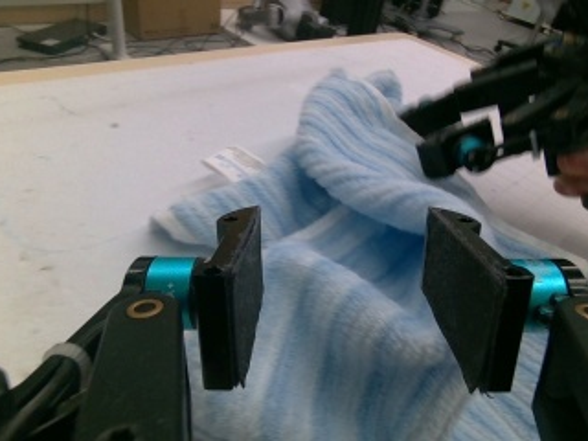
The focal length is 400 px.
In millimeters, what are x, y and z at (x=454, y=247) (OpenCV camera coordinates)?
(36, 6, 89)

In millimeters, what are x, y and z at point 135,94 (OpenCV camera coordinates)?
(-136, -108, 345)

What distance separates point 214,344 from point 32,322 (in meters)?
0.140

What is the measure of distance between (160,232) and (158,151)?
0.085 m

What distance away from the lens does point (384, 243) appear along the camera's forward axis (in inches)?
8.61

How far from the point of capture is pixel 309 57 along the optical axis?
19.29 inches

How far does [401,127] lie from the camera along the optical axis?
25.0 cm

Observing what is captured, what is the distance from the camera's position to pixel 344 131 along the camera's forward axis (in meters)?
0.236

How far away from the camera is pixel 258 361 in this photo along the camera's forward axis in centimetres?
15.6

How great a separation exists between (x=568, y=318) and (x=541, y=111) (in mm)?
174

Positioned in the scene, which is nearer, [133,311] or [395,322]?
[133,311]

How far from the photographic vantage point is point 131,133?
298 millimetres

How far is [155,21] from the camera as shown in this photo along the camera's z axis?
2.158 metres

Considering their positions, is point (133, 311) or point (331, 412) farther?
point (331, 412)

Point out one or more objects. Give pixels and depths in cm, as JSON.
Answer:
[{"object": "small white label", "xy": [230, 164], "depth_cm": 25.1}]

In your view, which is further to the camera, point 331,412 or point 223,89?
point 223,89

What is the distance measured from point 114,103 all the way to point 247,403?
0.918 ft

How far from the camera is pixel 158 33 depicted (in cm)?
220.9
